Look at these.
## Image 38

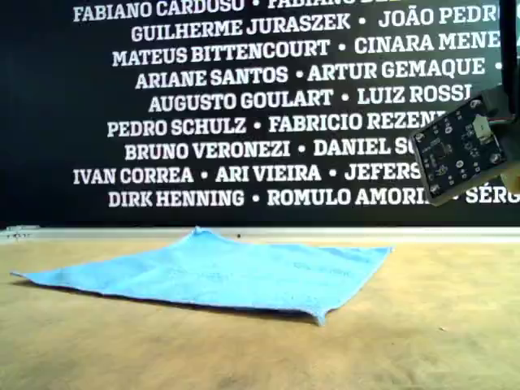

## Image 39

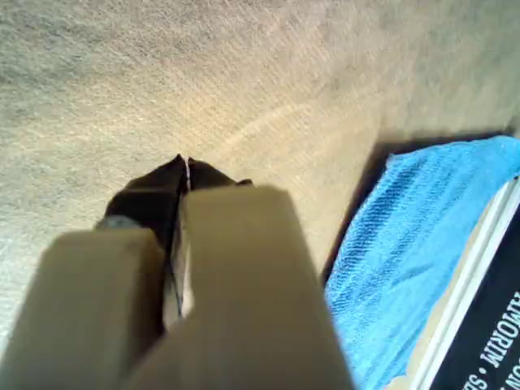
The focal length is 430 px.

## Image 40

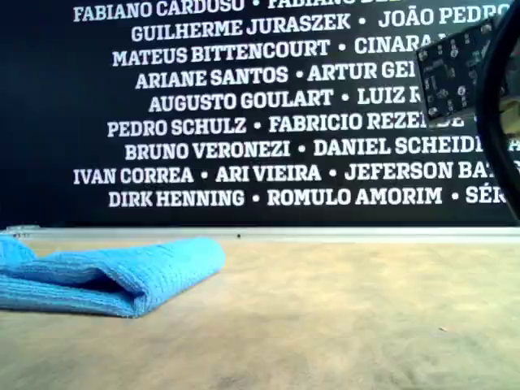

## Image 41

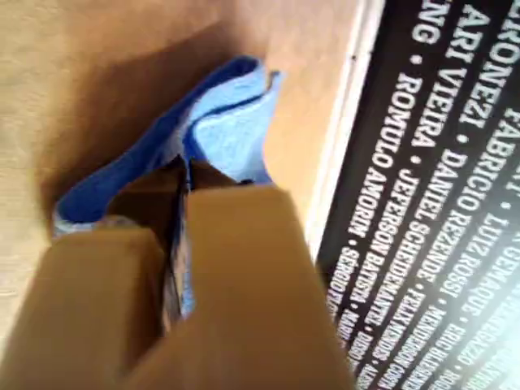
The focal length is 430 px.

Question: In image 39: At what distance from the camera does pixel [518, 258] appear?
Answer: 0.576 m

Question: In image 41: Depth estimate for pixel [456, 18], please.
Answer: 0.486 m

